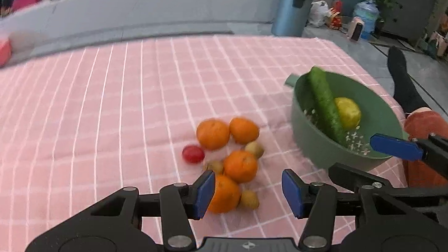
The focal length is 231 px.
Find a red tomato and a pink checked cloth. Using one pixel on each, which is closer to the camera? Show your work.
Red tomato: pixel (193, 153), depth ≈ 28.9 cm
Pink checked cloth: pixel (108, 105), depth ≈ 34.4 cm
Compare the depths: 28.9 < 34.4
Closer to the camera: red tomato
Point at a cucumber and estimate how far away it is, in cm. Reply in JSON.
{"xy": [326, 102], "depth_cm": 34.2}
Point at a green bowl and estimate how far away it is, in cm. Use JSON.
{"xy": [383, 116], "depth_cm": 36.2}
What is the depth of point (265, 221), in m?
0.261
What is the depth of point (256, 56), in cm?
54.2
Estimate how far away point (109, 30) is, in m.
1.362
